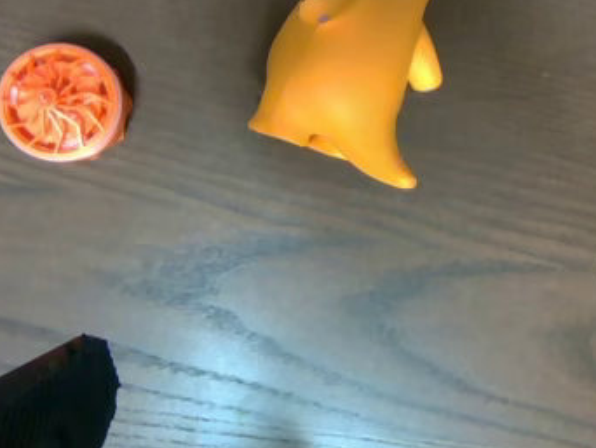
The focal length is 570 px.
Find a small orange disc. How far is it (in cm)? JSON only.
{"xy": [61, 95], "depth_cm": 24.4}
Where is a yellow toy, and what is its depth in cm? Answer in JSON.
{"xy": [352, 51], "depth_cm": 21.9}
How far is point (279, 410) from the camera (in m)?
0.281
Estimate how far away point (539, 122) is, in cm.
29.7
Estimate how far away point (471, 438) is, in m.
0.293
